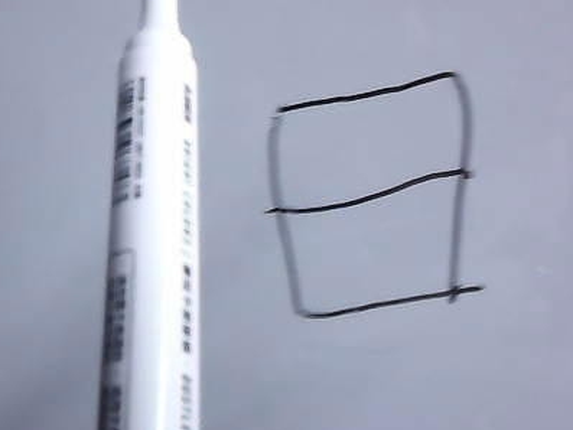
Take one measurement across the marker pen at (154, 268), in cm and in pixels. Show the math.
Real span ≈ 1.4 cm
Endpoints: (108, 266), (198, 271)
Span in the image = √((198 − 108)² + (271 − 266)²) = 90 px
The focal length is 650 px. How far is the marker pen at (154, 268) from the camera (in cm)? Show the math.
Depth = focal length × real span ÷ span in the image = 650 × 1.4 ÷ 90 = 10.1 cm
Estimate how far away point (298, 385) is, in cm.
36.3
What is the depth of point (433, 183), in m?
0.297
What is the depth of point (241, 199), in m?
0.329
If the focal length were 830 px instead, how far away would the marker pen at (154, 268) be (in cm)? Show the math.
Depth = focal length × real span ÷ span in the image = 830 × 1.4 ÷ 90 = 12.9 cm
